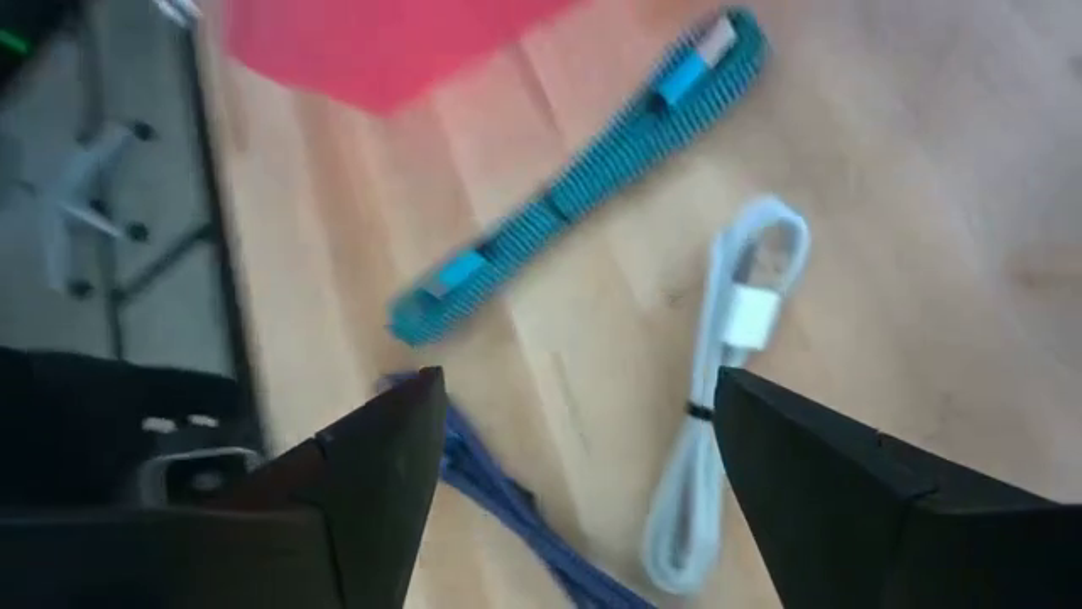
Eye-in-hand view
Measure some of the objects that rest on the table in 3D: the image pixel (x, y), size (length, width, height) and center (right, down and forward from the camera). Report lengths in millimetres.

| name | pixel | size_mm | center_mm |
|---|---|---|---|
| teal braided cable | [655, 126] | [162, 25, 16] | [9, -36, 196] |

